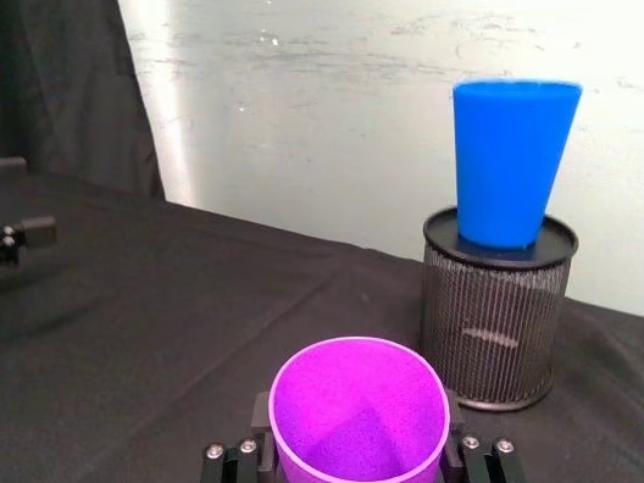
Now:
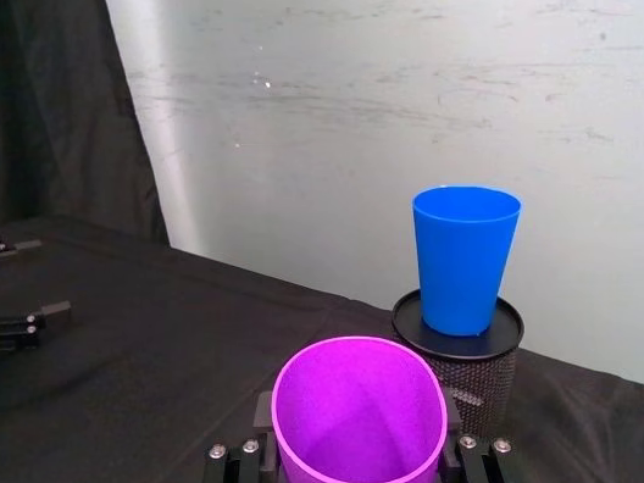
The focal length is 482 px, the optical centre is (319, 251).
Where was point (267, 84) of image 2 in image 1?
[274, 42]
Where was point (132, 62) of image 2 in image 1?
[134, 23]
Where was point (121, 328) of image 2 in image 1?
[114, 272]
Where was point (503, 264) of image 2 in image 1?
[559, 156]
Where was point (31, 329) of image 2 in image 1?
[8, 242]
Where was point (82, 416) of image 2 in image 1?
[67, 352]
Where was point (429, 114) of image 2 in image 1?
[447, 67]
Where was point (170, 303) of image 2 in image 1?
[168, 249]
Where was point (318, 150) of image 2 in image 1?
[327, 111]
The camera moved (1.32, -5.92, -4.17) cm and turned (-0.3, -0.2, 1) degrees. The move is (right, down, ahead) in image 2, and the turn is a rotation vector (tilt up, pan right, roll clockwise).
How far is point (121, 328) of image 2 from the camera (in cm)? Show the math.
Match in image 1: (114, 272)
Lens distortion: small
Without the rotation = (114, 272) rotated by (0.3, 0.2, -1) degrees = (116, 273)
Shift in y = 273 - 328 = -55 px
Pixels from centre = 273 - 251 = 22 px
Depth = (focal length * move down - pixels from centre * move ahead) / shift = (482 * (-5.92) - 22 * (-4.17)) / (-55) = (-2853.44 - (-91.74)) / (-55) = -2761.7 / (-55) = 50.2 cm
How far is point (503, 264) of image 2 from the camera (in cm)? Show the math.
Match in image 1: (559, 156)
Lens distortion: small
Without the rotation = (559, 156) rotated by (0.3, 0.2, -1) degrees = (560, 149)
Shift in y = 149 - 264 = -115 px
Pixels from centre = 149 - 251 = -102 px
Depth = (focal length * move down - pixels from centre * move ahead) / shift = (482 * (-5.92) - (-102) * (-4.17)) / (-115) = (-2853.44 - 425.34) / (-115) = -3278.78 / (-115) = 28.5 cm
